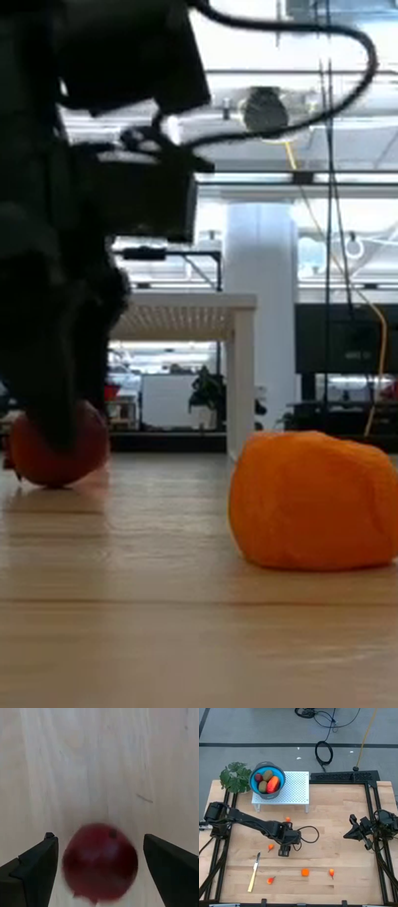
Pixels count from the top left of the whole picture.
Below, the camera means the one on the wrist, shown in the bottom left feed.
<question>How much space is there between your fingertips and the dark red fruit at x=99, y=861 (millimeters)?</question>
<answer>about 15 millimeters</answer>
